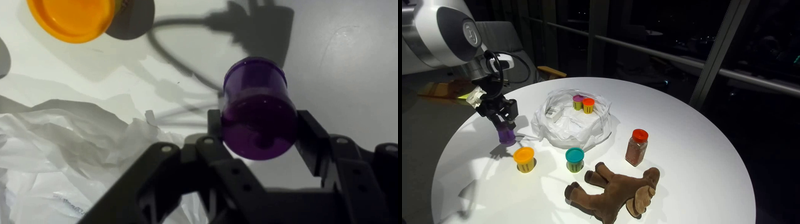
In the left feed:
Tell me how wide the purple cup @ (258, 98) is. 3.9 cm.
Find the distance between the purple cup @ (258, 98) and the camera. 14.4 cm.
